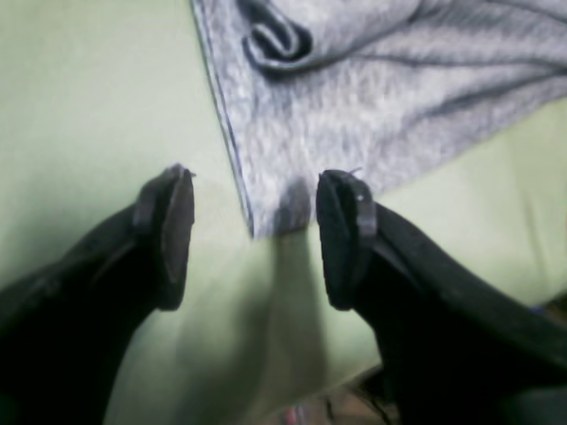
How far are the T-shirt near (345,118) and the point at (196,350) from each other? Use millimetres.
Approx. 117 millimetres.

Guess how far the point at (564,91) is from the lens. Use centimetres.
Approx. 21.3 centimetres.

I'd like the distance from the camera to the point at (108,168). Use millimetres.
Approx. 109 millimetres.

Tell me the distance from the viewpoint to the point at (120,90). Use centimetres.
Approx. 11.3 centimetres.

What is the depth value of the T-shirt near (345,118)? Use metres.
Approx. 0.150 metres.

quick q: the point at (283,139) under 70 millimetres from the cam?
No.

